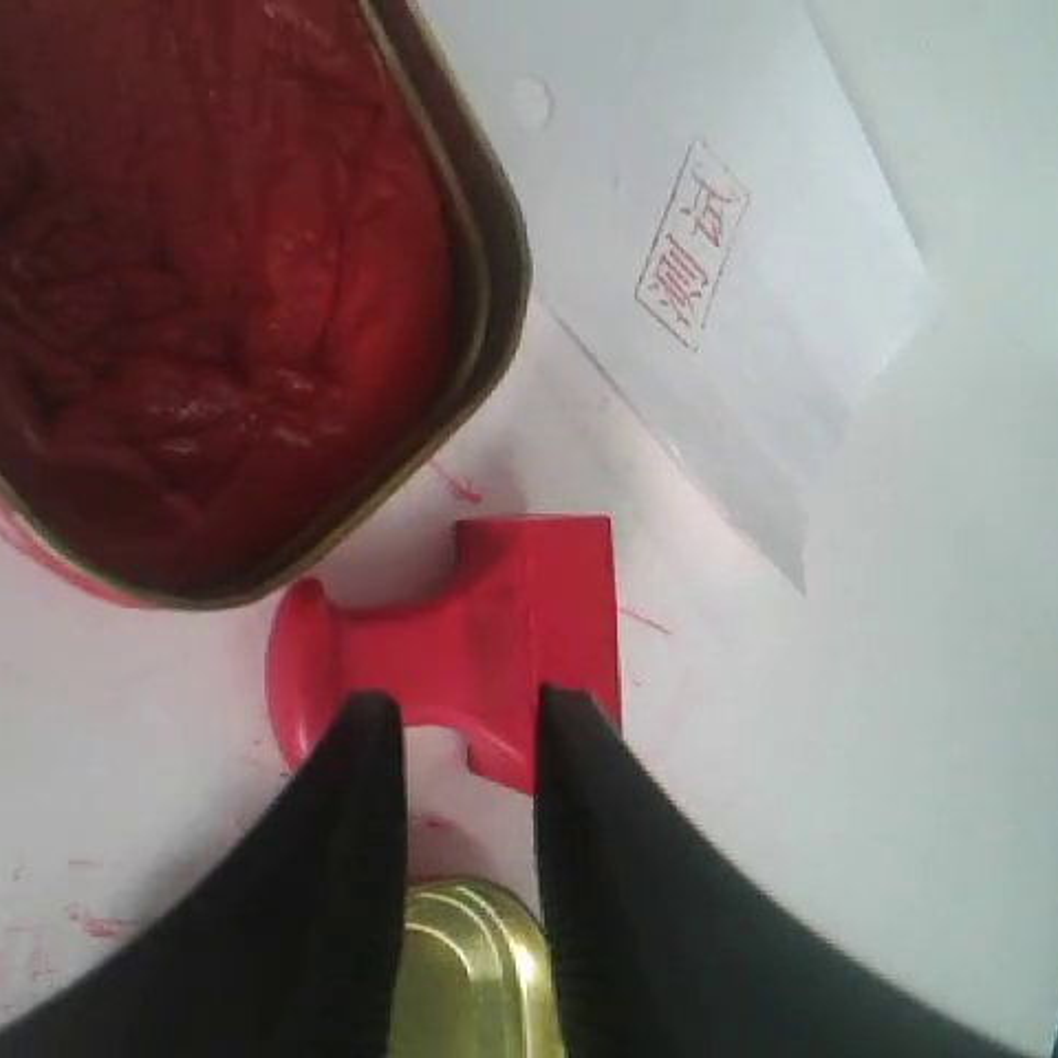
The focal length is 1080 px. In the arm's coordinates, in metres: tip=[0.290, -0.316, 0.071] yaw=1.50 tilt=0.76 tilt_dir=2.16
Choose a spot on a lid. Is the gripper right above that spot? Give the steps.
Lid: pixel (468, 970)
Going straight down, the gripper lands at: (289, 724)
Error right in the picture ≈ 0.035 m
Error up in the picture ≈ -0.041 m
Picture right, in the arm's axes = (cos(yaw), sin(yaw)) = (cos(1.50), sin(1.50)) = (0.071, 0.997)
Picture up, in the arm's axes = (-sin(yaw), cos(yaw)) = (-0.997, 0.071)
Move = error right · picture right + error up · picture up = 0.035 · (0.071, 0.997) + (-0.041) · (-0.997, 0.071) = (0.043, 0.032) m
Target = tip + move = (0.290, -0.316) + (0.043, 0.032) = (0.333, -0.284) m
Distance to move = √(0.043² + 0.032²) = 0.054 m
Lined up (within 0.02 m)? 0.054 ≥ 0.02, so no
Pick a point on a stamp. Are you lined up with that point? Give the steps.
Stamp: pixel (490, 620)
Going straight down, the gripper lands at: (289, 724)
Error right in the picture ≈ 0.027 m
Error up in the picture ≈ 0.015 m
Picture right, in the arm's axes = (cos(yaw), sin(yaw)) = (cos(1.50), sin(1.50)) = (0.071, 0.997)
Picture up, in the arm's axes = (-sin(yaw), cos(yaw)) = (-0.997, 0.071)
Move = error right · picture right + error up · picture up = 0.027 · (0.071, 0.997) + 0.015 · (-0.997, 0.071) = (-0.013, 0.028) m
Target = tip + move = (0.290, -0.316) + (-0.013, 0.028) = (0.277, -0.288) m
Distance to move = √((-0.013)² + 0.028²) = 0.031 m
Lined up (within 0.02 m)? 0.031 ≥ 0.02, so no
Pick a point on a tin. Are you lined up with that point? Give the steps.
Tin: pixel (150, 289)
Going straight down, the gripper lands at: (289, 724)
Error right in the picture ≈ -0.024 m
Error up in the picture ≈ 0.057 m
Picture right, in the arm's axes = (cos(yaw), sin(yaw)) = (cos(1.50), sin(1.50)) = (0.071, 0.997)
Picture up, in the arm's axes = (-sin(yaw), cos(yaw)) = (-0.997, 0.071)
Move = error right · picture right + error up · picture up = -0.024 · (0.071, 0.997) + 0.057 · (-0.997, 0.071) = (-0.059, -0.020) m
Target = tip + move = (0.290, -0.316) + (-0.059, -0.020) = (0.231, -0.336) m
Distance to move = √((-0.059)² + (-0.020)²) = 0.062 m
Lined up (within 0.02 m)? 0.062 ≥ 0.02, so no
